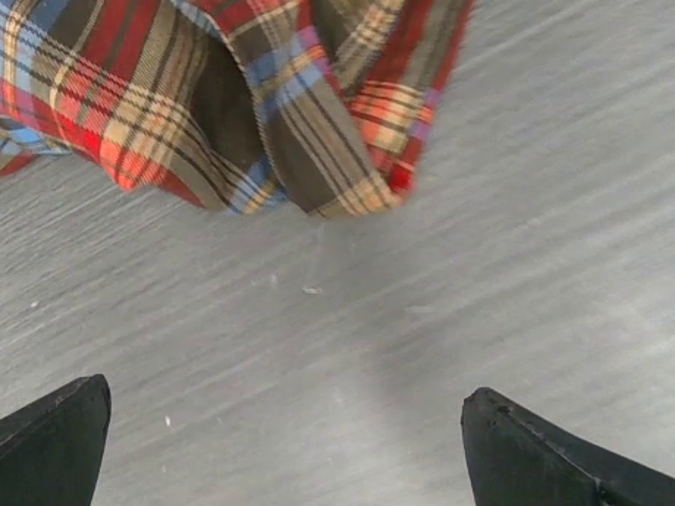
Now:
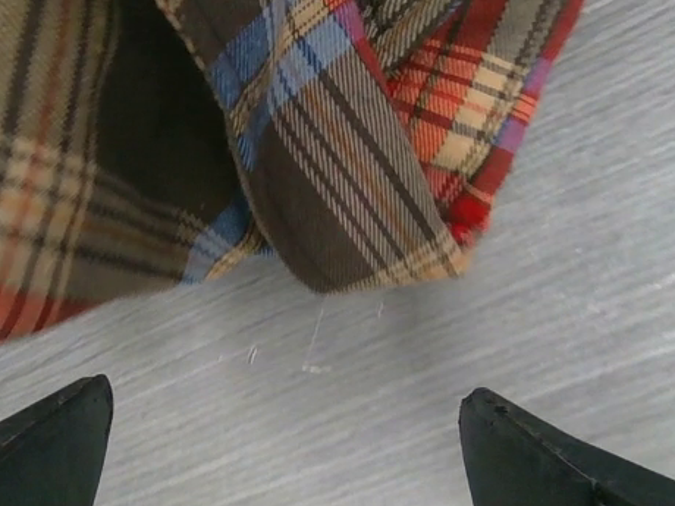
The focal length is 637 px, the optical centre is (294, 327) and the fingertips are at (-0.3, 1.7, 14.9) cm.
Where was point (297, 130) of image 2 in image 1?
[293, 115]
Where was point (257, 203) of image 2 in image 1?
[270, 149]
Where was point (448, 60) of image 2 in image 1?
[377, 89]
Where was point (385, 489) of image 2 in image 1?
[360, 380]
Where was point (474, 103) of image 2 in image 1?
[394, 110]
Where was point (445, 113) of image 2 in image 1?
[378, 116]
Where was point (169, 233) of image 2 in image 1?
[223, 171]
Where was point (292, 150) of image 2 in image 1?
[290, 125]
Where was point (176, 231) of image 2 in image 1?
[227, 175]
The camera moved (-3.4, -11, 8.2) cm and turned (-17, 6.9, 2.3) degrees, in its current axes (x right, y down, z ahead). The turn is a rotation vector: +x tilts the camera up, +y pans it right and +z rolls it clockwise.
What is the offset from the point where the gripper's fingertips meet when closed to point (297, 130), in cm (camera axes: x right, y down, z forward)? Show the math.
Same point in image 1: (293, 115)
Lens distortion: small
Without the rotation = (293, 115) rotated by (17, -6.9, -2.3) degrees = (194, -127)
Disparity in y = -127 - 130 = -257 px
Pixels from centre = -127 - 327 = -454 px
Depth = (focal length * move down - pixels from centre * move ahead) / disparity = (637 * (-11) - (-454) * 8.2) / (-257) = (-7007 - (-3722.8)) / (-257) = -3284.2 / (-257) = 12.8 cm
Right of the camera = (x - centre x) * depth / focal length = (297 - 294) * 12.8 / 637 = 0.1 cm
Down from the camera = (y - centre y) * depth / focal length = (130 - 327) * 12.8 / 637 = -4.0 cm
Offset = (right, down, depth) - fingertips = (0.1, -4.0, 12.8) - (-0.3, 1.7, 14.9) = (0.4, -5.7, -2.1) cm
Between the fingers? no
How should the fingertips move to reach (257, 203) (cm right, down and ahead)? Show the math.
Same point in image 1: (270, 149)
Lens distortion: small
Without the rotation = (270, 149) rotated by (17, -6.9, -2.3) degrees = (170, -82)
Disparity in y = -82 - 203 = -285 px
Pixels from centre = -82 - 327 = -409 px
Depth = (focal length * move down - pixels from centre * move ahead) / disparity = (637 * (-11) - (-409) * 8.2) / (-285) = (-7007 - (-3353.8)) / (-285) = -3653.2 / (-285) = 12.8 cm
Right of the camera = (x - centre x) * depth / focal length = (257 - 294) * 12.8 / 637 = -0.7 cm
Down from the camera = (y - centre y) * depth / focal length = (203 - 327) * 12.8 / 637 = -2.5 cm
Offset = (right, down, depth) - fingertips = (-0.7, -2.5, 12.8) - (-0.3, 1.7, 14.9) = (-0.4, -4.2, -2.1) cm
Between the fingers? no
